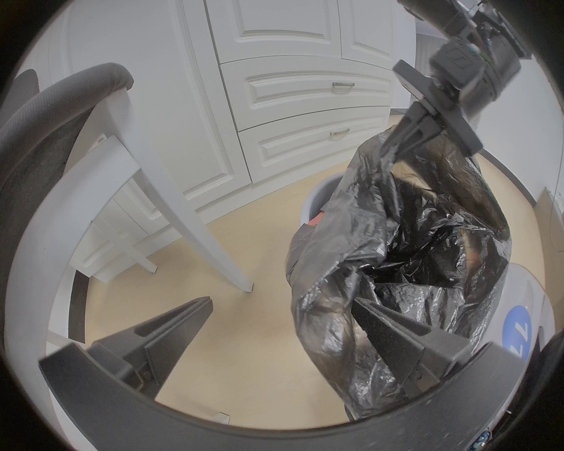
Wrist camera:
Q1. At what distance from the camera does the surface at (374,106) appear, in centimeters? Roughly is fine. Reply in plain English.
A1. Relative to the camera, the surface at (374,106) sits at a depth of 51 cm.

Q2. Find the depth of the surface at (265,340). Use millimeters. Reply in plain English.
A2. Along the camera's viewing axis, the surface at (265,340) is 290 mm out.

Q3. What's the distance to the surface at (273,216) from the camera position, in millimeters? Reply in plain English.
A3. The surface at (273,216) is at a depth of 522 mm.

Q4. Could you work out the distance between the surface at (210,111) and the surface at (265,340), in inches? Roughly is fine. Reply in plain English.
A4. The estimated distance from the surface at (265,340) to the surface at (210,111) is 22 in.

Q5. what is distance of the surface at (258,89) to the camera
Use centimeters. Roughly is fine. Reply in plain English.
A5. The surface at (258,89) sits 31 cm from the camera.

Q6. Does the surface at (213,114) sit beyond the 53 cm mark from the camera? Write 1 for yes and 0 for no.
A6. 0

